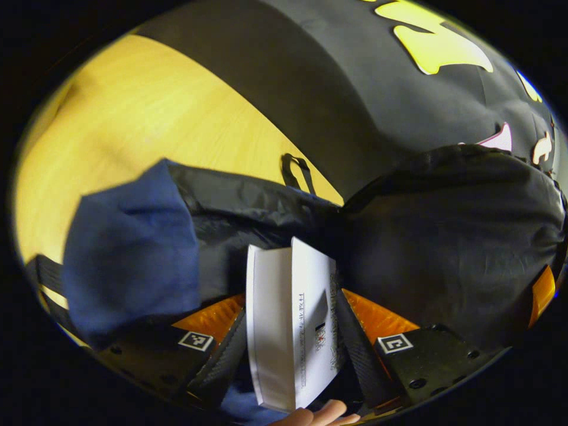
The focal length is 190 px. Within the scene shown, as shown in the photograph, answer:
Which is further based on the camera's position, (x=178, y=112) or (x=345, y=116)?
(x=345, y=116)

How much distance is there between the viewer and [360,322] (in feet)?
0.298

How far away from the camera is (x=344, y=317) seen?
109mm

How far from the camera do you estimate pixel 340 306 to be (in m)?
0.125

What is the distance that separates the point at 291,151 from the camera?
394 mm

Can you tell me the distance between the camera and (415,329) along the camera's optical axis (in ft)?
0.204

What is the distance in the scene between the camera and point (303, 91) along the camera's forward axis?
0.948 ft

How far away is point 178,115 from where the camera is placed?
0.177 m

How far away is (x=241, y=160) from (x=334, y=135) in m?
0.235

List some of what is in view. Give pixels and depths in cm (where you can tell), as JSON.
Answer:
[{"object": "wooden desk", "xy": [128, 123]}, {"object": "white book", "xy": [290, 326], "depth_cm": 9.1}, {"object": "blue-and-black schoolbag", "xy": [447, 236]}]

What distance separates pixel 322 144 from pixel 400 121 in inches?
7.60

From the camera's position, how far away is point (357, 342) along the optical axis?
7.4cm

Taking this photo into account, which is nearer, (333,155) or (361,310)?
(361,310)

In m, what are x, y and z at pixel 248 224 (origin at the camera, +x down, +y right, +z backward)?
(0.013, -0.035, -0.183)

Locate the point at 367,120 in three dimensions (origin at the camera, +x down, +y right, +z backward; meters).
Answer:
(-0.223, 0.169, -0.326)

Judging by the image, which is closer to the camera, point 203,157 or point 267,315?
point 267,315

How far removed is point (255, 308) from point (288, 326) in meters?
0.027

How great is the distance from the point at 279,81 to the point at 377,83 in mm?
184
